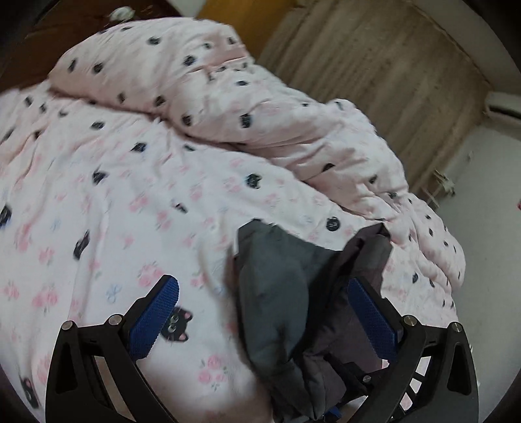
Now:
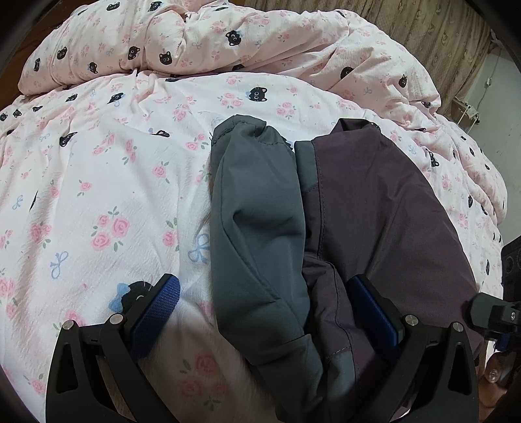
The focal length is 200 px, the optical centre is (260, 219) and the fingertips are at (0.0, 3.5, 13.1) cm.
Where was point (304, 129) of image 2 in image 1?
[281, 220]
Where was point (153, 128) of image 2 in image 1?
[174, 199]
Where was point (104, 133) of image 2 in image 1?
[135, 189]
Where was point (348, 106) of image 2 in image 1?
[319, 202]
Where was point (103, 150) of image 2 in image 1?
[138, 210]
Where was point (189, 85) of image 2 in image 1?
[202, 160]
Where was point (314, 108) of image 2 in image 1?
[293, 202]
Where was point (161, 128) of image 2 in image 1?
[181, 203]
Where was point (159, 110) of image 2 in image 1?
[179, 182]
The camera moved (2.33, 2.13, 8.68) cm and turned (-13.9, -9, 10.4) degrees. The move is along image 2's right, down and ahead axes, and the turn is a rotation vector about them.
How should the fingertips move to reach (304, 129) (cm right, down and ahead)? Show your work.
In image 1: (281, 220)
Lens distortion: too large to triangulate
Estimated depth ~ 22.0 cm
Right of the camera ~ 5.3 cm
Down from the camera ~ -10.9 cm
Offset = (right, down, depth) - fingertips = (5.3, -10.9, 22.0) - (0.0, 3.5, 13.1) = (5.3, -14.4, 8.9) cm
If I closed now, would that point be between the fingertips? no
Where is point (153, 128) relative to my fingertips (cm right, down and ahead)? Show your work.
In image 1: (174, 199)
Lens distortion: too large to triangulate
Estimated depth ~ 16.0 cm
Right of the camera ~ -10.5 cm
Down from the camera ~ -9.0 cm
Offset = (right, down, depth) - fingertips = (-10.5, -9.0, 16.0) - (0.0, 3.5, 13.1) = (-10.5, -12.5, 2.9) cm
If I closed now, would that point be between the fingertips? no
